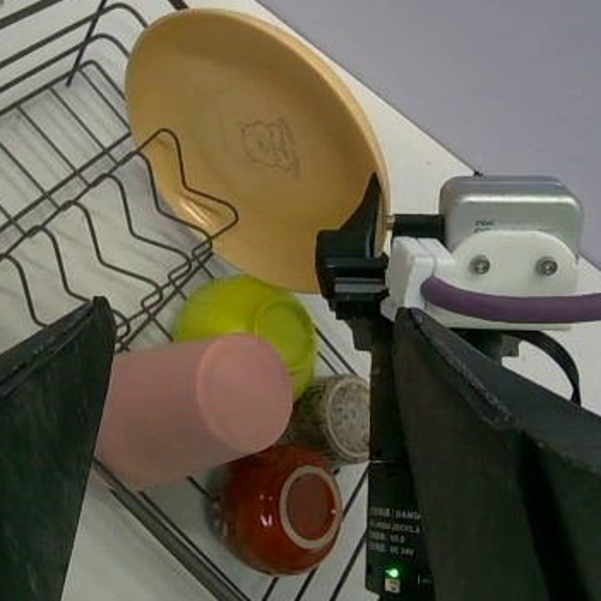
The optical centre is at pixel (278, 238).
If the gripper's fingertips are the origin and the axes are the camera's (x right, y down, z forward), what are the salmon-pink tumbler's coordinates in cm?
[-3.7, 6.4, 17.6]

